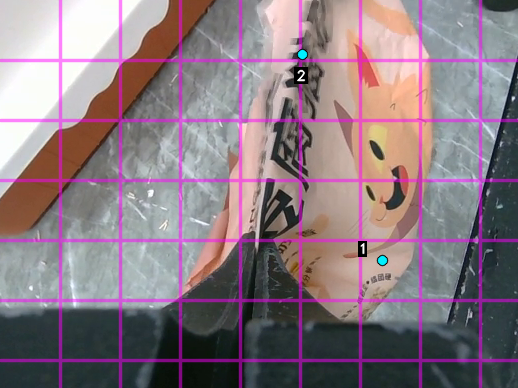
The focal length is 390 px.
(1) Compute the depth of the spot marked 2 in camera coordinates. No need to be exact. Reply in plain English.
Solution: Approximately 15 centimeters.
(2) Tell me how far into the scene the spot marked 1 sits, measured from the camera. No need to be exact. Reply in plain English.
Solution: The depth is 21 centimeters.
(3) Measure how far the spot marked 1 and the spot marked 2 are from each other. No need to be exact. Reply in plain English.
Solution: Looks like 12 centimeters.
